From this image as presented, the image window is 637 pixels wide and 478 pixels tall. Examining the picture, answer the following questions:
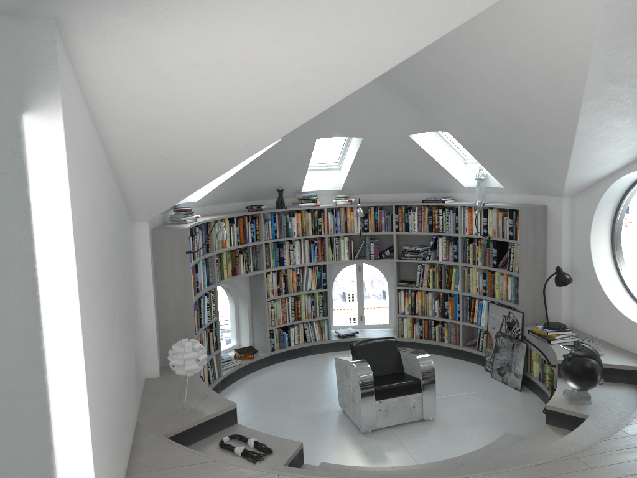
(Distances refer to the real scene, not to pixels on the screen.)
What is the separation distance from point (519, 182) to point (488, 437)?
283 cm

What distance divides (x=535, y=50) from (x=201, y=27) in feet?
7.08

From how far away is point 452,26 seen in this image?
9.15 feet

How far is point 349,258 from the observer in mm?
7695

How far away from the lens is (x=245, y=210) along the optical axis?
7.31m

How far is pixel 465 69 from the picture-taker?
14.1ft

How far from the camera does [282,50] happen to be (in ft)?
9.18

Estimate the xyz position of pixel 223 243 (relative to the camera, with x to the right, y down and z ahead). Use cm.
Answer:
(-114, 25, 663)

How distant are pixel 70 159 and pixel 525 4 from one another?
100 inches

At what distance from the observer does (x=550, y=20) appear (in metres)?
3.12

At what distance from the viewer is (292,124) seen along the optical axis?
11.8 feet

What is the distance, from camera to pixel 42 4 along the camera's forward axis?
2283 mm

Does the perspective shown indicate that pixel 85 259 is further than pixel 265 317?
No

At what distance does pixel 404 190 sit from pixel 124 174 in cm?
452

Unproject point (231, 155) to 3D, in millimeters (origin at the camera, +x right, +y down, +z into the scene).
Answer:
(-616, -476, 3911)

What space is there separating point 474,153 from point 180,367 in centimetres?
387

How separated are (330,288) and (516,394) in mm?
3006

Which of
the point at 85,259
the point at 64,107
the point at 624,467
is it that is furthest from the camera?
the point at 624,467

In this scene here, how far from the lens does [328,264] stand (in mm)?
7582

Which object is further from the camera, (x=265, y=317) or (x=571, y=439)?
(x=265, y=317)

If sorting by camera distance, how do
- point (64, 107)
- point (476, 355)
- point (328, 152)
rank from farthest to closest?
point (328, 152) → point (476, 355) → point (64, 107)

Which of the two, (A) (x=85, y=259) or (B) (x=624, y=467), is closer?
(A) (x=85, y=259)

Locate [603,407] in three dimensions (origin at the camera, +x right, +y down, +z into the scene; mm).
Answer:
(2371, 1545, 4593)
